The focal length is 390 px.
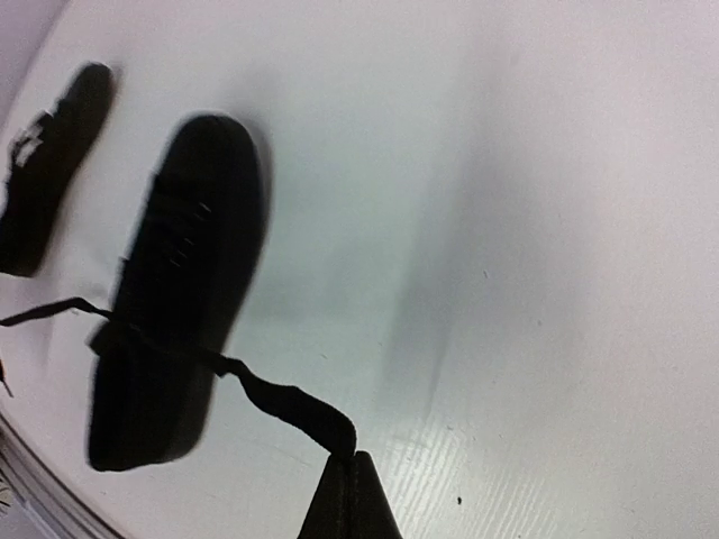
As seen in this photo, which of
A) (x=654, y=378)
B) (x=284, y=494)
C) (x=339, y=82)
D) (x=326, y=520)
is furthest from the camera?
(x=339, y=82)

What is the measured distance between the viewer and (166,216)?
223 millimetres

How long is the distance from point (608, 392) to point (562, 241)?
92 mm

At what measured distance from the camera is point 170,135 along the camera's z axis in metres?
0.30

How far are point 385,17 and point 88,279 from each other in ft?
1.12

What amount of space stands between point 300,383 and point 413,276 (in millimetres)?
96

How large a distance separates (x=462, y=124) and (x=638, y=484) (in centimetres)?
25.4

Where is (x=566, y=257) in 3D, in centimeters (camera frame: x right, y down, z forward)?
(12.4, -0.7, 19.9)

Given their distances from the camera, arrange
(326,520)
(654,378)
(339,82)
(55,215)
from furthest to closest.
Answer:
1. (55,215)
2. (339,82)
3. (654,378)
4. (326,520)

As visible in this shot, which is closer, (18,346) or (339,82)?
(339,82)

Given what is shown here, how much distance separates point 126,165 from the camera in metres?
0.31

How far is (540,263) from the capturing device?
20.3cm

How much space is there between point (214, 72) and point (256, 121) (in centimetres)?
8.2

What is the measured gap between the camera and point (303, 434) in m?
0.23

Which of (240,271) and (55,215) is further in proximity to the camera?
(55,215)

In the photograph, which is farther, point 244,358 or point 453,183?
point 244,358

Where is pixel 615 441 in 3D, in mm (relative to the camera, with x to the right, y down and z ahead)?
(154, 100, 174)

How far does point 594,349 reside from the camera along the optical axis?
0.19 m

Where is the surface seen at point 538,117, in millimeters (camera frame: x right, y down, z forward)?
(120, -97, 214)

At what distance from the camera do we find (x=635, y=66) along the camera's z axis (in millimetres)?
197

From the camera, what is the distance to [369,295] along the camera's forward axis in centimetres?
22.9

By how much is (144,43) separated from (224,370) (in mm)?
365

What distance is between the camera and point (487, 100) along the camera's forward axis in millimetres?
225
